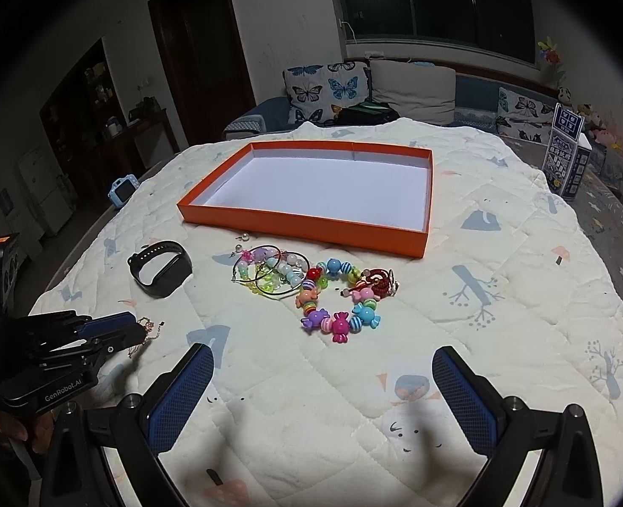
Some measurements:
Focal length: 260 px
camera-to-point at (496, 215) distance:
0.233 m
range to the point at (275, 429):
0.132 m
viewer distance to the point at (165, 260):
0.276 m
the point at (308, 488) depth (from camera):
0.102 m
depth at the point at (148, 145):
2.406 m
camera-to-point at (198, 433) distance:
0.133 m
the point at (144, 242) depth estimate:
0.315 m
